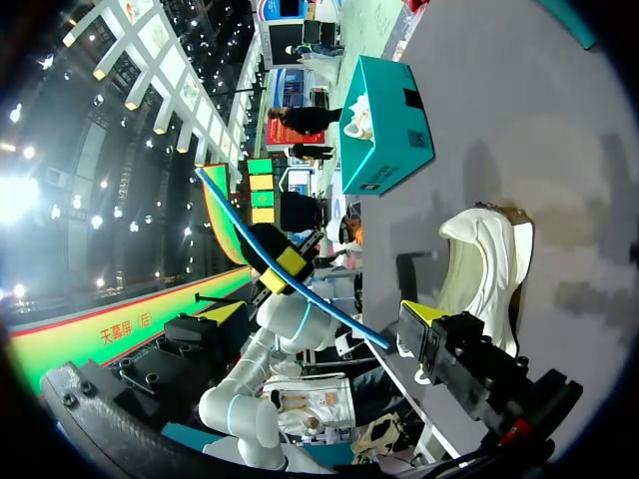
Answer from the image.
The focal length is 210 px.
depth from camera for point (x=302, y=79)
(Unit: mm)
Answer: 6916 mm
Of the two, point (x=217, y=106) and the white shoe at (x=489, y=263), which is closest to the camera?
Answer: the white shoe at (x=489, y=263)
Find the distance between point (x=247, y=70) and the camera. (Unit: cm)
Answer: 706.1 cm
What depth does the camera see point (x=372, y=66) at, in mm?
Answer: 394 mm
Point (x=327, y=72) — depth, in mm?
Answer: 4918 mm
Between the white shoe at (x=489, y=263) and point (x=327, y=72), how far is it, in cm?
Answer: 663.3 cm
